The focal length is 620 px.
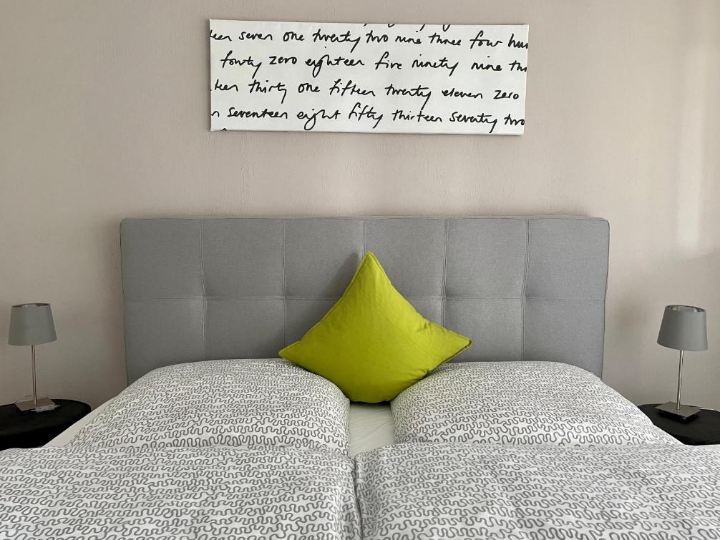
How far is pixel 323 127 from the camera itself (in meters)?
2.49

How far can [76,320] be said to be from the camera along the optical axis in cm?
258

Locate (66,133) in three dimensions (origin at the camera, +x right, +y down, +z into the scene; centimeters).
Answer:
(-117, -55, 248)

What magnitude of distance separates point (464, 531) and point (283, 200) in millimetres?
1664

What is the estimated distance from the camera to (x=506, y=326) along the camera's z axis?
2.43 m

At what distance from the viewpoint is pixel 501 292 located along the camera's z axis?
7.96ft

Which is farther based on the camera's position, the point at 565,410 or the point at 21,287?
the point at 21,287

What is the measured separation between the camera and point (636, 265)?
8.52 ft

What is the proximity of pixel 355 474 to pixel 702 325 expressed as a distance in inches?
61.1

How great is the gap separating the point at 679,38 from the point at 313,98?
1.48 m

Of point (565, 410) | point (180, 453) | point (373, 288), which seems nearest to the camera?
point (180, 453)

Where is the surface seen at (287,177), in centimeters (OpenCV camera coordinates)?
(-30, -38, 254)

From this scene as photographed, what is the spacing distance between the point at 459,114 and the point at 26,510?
6.52ft

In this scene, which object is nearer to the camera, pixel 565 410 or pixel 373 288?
pixel 565 410

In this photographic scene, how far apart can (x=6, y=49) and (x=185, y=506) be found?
2.07m

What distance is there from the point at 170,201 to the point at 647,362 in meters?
2.11

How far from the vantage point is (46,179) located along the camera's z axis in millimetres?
2504

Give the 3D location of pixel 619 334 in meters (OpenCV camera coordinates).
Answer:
(1.10, 0.27, 2.63)

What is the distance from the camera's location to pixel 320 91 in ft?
8.13

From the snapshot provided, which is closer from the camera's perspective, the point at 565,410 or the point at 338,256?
the point at 565,410

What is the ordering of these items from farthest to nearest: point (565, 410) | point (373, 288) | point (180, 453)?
1. point (373, 288)
2. point (565, 410)
3. point (180, 453)

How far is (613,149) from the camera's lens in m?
2.54

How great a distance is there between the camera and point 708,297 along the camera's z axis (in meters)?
2.62
